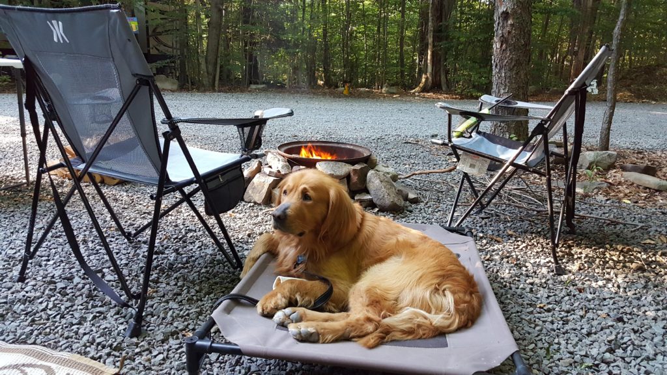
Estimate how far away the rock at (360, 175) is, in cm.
412.1
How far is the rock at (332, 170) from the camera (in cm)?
400.4
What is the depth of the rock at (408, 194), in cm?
425.4
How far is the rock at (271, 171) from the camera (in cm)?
410.2
